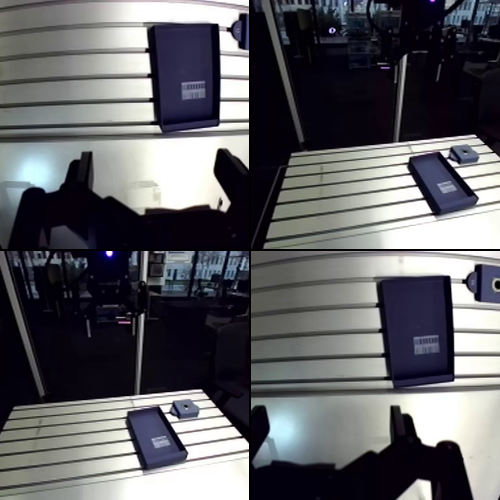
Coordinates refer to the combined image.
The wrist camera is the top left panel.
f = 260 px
Is the point at (8, 183) or the point at (37, 61) the nearer one?
The point at (37, 61).
depth of the table seen at (63, 86)
(Unit: cm) Roughly is fine.
49cm.
What is the distance between the camera and the small white label seen at (193, 90) in cm? Roughly is fine.
50cm.
Checking: how far is the point at (131, 88) from my camera right now in cm? Roughly is fine.
50cm.
30cm — is the point at (83, 138) closer than that to the camera? (Y/N)
N.
Taking depth into account, what's the distance between the table seen at (63, 86) and the small white label seen at (193, 90) in cm? Roughly is fine.
26cm.
Looking at this photo, what's the depth of the point at (2, 66) in cm? Roughly is fine.
46cm.
From where this photo was taken, how far away is the point at (239, 27) in cm? Roughly is fine.
45cm.
